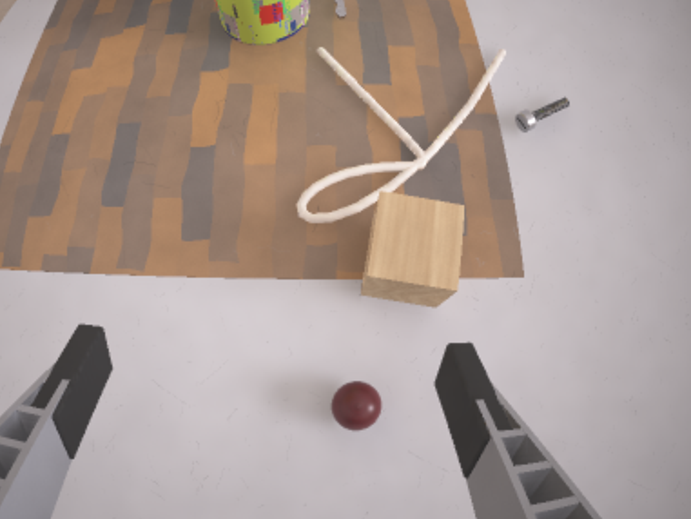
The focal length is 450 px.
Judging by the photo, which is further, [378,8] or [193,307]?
[378,8]

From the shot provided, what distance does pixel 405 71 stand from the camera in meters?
0.320

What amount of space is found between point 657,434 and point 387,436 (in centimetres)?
19.7

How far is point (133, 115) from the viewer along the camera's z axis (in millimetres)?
302

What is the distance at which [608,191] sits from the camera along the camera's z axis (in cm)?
29.9

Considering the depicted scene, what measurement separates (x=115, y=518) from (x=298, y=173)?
0.838 ft

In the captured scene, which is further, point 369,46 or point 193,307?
point 369,46

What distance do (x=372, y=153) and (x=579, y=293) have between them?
170 mm

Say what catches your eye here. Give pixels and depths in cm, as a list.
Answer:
- cube (414, 249): 23.0 cm
- ball (356, 405): 22.7 cm
- bolt (526, 118): 29.6 cm

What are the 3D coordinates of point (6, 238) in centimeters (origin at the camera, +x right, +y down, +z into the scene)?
(-25.3, -1.2, 27.0)

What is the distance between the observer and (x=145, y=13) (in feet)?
1.098

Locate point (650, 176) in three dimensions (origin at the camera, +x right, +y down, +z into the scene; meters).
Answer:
(0.249, -0.061, 0.305)

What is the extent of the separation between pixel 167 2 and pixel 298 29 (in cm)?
13.5

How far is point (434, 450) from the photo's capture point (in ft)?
0.810

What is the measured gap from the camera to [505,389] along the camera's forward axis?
258mm

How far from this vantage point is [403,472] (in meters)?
0.243

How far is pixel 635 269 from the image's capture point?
28.3 centimetres
